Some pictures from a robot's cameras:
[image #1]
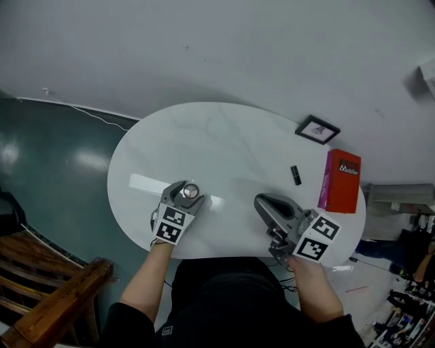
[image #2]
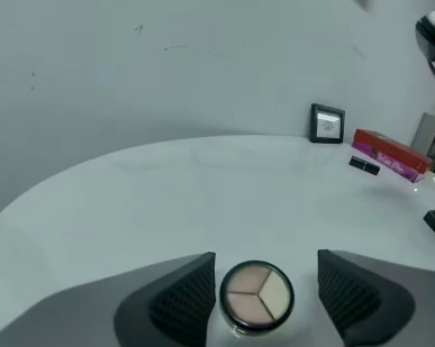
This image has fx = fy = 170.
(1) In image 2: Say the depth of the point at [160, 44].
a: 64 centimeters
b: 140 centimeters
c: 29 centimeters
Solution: c
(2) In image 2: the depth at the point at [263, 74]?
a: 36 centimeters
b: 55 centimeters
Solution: a
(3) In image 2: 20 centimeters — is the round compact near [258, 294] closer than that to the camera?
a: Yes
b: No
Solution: a
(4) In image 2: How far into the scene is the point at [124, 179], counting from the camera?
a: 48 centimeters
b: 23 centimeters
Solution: b
